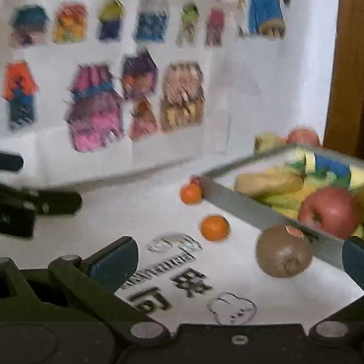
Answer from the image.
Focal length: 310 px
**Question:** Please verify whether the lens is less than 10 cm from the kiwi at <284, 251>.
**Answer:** no

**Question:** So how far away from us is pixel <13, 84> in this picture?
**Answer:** approx. 32.7 cm

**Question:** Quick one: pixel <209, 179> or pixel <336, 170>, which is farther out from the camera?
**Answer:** pixel <336, 170>

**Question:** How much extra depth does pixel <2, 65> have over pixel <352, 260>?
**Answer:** approx. 20.2 cm

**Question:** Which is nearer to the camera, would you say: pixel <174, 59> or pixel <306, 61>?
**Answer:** pixel <174, 59>

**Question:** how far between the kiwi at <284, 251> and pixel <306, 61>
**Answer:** approx. 49.0 cm

